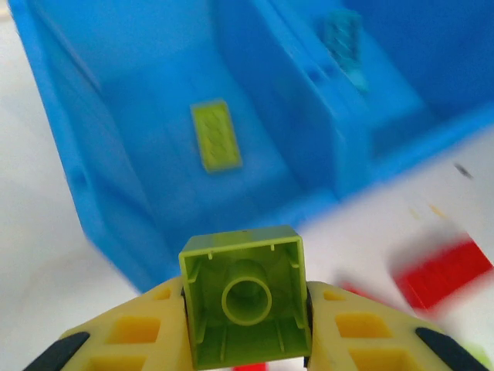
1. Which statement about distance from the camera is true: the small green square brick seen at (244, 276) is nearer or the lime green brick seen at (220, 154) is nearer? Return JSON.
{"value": "the small green square brick is nearer"}
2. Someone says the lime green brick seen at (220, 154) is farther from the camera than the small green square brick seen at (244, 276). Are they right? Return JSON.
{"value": "yes"}
